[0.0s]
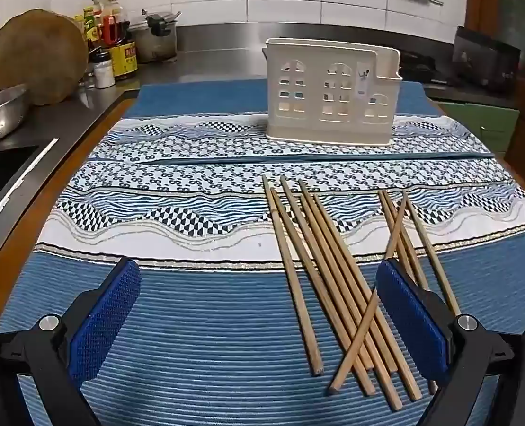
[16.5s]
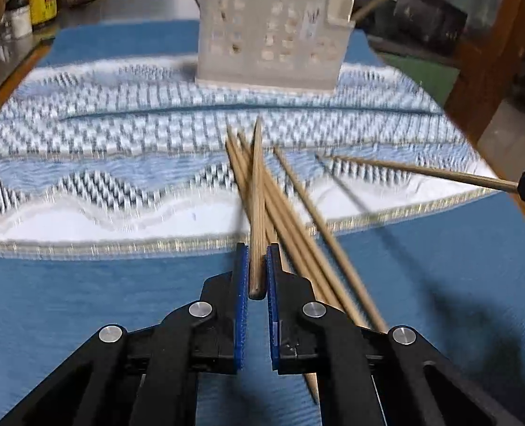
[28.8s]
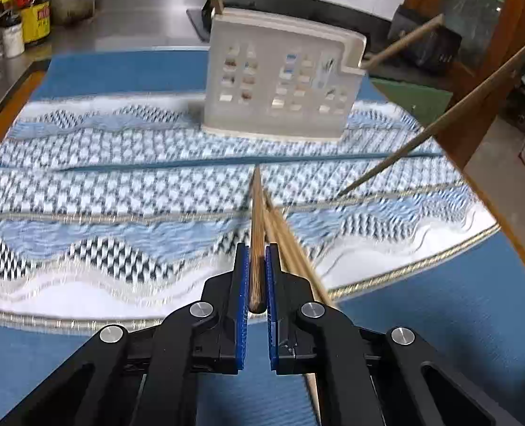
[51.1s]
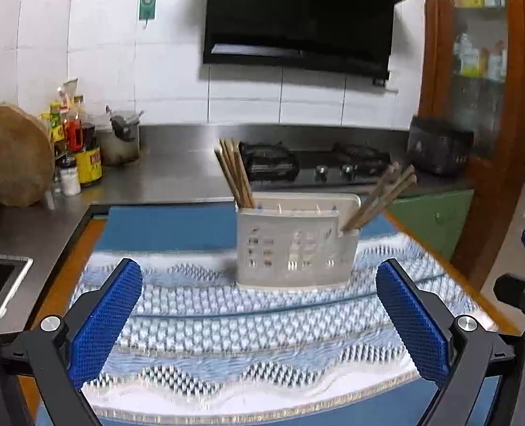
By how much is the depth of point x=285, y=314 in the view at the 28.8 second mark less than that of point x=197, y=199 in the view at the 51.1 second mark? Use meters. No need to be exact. 0.73 m.
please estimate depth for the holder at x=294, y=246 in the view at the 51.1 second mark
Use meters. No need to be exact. 0.43 m.
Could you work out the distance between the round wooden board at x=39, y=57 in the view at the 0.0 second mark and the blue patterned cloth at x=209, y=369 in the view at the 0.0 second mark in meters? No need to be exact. 0.89 m.
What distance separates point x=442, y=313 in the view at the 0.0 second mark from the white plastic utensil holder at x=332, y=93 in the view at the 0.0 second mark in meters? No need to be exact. 0.35 m.
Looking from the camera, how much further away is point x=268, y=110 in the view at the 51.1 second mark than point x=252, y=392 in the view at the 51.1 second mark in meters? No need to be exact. 0.97 m.
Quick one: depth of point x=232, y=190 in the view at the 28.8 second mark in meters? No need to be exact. 0.29 m.
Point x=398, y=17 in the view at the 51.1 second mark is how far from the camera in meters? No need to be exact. 1.17 m.
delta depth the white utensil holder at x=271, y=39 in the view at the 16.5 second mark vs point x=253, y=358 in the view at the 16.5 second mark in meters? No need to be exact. 0.13 m.
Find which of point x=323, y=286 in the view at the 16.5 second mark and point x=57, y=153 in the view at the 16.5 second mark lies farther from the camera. Point x=57, y=153 in the view at the 16.5 second mark.
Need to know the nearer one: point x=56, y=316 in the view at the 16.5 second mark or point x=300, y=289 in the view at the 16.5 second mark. Point x=300, y=289 in the view at the 16.5 second mark.
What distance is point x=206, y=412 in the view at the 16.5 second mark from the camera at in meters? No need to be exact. 0.14 m.
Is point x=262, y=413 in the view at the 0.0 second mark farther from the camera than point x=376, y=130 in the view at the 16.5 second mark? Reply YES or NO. NO.
